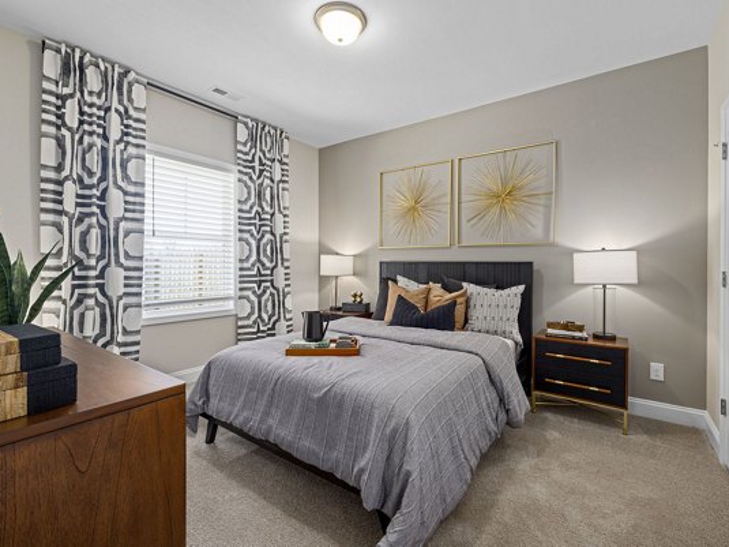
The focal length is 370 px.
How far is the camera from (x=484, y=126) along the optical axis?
11.6 feet

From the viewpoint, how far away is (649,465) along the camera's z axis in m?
2.09

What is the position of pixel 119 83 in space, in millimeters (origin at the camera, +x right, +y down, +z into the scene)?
(-1942, -1505, 3009)

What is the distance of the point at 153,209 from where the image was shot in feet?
11.1

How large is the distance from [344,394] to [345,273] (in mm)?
2753

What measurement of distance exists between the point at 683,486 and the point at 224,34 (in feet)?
12.8

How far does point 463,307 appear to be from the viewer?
3.09 metres

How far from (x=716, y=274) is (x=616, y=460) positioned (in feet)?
4.43

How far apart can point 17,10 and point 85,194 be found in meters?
1.16

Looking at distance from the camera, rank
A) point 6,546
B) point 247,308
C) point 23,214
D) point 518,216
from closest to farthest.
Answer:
point 6,546 < point 23,214 < point 518,216 < point 247,308

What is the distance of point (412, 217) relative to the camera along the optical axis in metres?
4.04

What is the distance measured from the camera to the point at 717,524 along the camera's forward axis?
1.61 metres

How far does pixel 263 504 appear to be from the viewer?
1839mm

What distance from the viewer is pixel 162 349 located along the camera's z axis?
339 cm

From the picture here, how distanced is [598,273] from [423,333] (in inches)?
52.5

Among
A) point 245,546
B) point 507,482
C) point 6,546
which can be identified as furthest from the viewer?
point 507,482

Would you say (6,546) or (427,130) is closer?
(6,546)

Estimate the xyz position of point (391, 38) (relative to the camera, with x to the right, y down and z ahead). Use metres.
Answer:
(0.19, -1.64, 2.57)

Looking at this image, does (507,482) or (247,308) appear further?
(247,308)

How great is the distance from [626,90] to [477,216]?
1494mm

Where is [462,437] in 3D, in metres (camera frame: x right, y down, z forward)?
(0.47, 0.77, 1.73)

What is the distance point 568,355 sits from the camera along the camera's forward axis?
266 cm

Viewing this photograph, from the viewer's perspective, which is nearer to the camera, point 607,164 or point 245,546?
point 245,546
